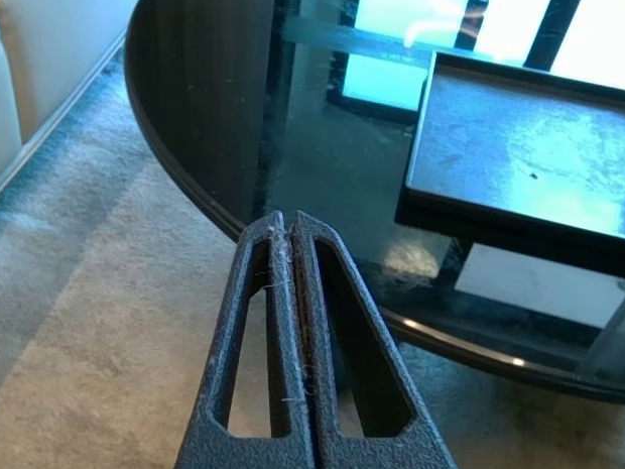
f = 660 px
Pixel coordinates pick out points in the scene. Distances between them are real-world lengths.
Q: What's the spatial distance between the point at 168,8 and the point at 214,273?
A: 451 mm.
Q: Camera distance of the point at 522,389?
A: 999 mm.
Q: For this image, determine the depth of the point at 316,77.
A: 723 mm.
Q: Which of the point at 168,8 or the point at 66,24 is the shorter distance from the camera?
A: The point at 168,8.
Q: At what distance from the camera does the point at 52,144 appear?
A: 1288 mm.
